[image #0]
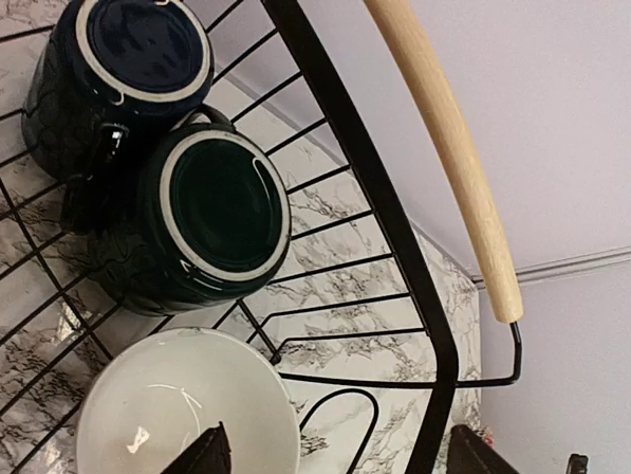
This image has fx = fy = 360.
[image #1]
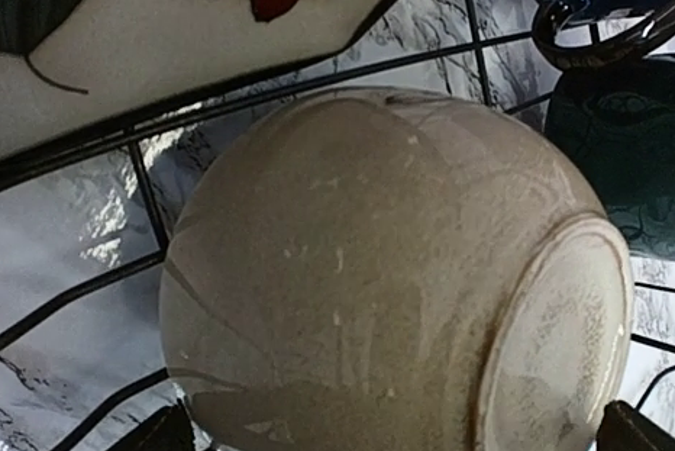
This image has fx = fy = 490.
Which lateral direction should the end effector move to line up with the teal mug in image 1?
right

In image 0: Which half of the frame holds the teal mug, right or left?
left

